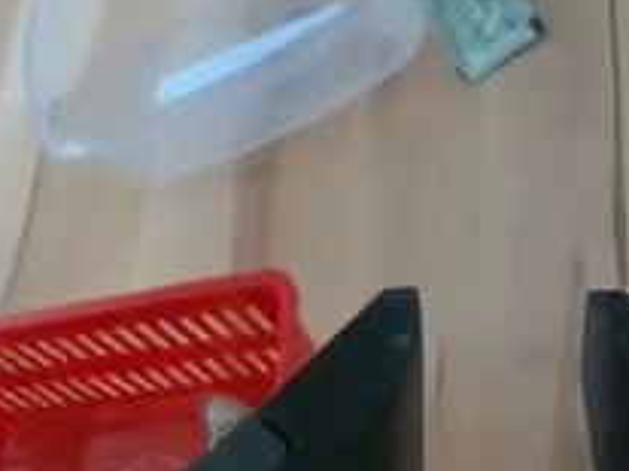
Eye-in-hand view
I want the one farther from the camera, pixel 624,466 or pixel 31,287.
1) pixel 624,466
2) pixel 31,287
Answer: 2
I want the one farther from the camera, pixel 107,28 or pixel 214,150.
1) pixel 107,28
2) pixel 214,150
Answer: 1
I want the one farther from the camera, pixel 281,436 or pixel 405,34.
1) pixel 281,436
2) pixel 405,34
Answer: 2
Please give distance of pixel 405,34 from pixel 281,436.
1) 11.0 inches
2) 5.6 inches
3) 21.7 inches
Answer: 1
